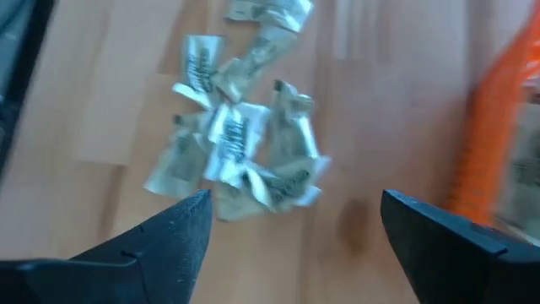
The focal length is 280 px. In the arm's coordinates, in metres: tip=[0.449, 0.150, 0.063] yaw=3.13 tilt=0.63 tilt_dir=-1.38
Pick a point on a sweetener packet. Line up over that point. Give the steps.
Sweetener packet: pixel (282, 13)
Where the gripper would land: (305, 208)
Offset right in the image ≈ -0.012 m
Offset up in the image ≈ 0.135 m
Image right, in the arm's axes = (cos(yaw), sin(yaw)) = (cos(3.13), sin(3.13)) = (-1.000, 0.012)
Image up, in the arm's axes = (-sin(yaw), cos(yaw)) = (-0.012, -1.000)
Move = offset right * image right + offset up * image up = -0.012 * (-1.000, 0.012) + 0.135 * (-0.012, -1.000) = (0.010, -0.135) m
Target = tip + move = (0.449, 0.150) + (0.010, -0.135) = (0.459, 0.015) m
Distance to move = sqrt(0.010^2 + (-0.135)^2) = 0.135 m
Lined up to begin with (within 0.02 m)? 0.135 >= 0.02, so no
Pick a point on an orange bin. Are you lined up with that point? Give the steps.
Orange bin: pixel (498, 97)
Where the gripper would land: (305, 208)
Offset right in the image ≈ 0.101 m
Offset up in the image ≈ 0.053 m
Image right, in the arm's axes = (cos(yaw), sin(yaw)) = (cos(3.13), sin(3.13)) = (-1.000, 0.012)
Image up, in the arm's axes = (-sin(yaw), cos(yaw)) = (-0.012, -1.000)
Move = offset right * image right + offset up * image up = 0.101 * (-1.000, 0.012) + 0.053 * (-0.012, -1.000) = (-0.102, -0.052) m
Target = tip + move = (0.449, 0.150) + (-0.102, -0.052) = (0.347, 0.098) m
Distance to move = sqrt((-0.102)^2 + (-0.052)^2) = 0.114 m
Lined up (within 0.02 m)? 0.114 >= 0.02, so no
